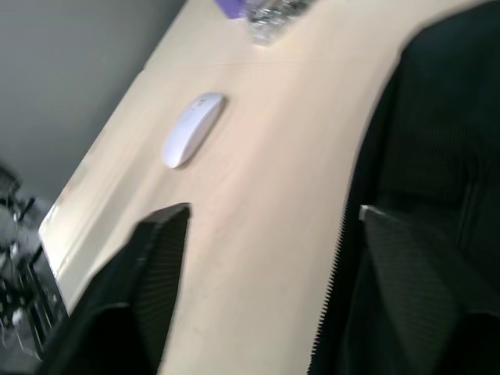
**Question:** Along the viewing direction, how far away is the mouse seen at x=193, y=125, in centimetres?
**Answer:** 37.9 cm

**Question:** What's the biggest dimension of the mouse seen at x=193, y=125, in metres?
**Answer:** 0.110 m

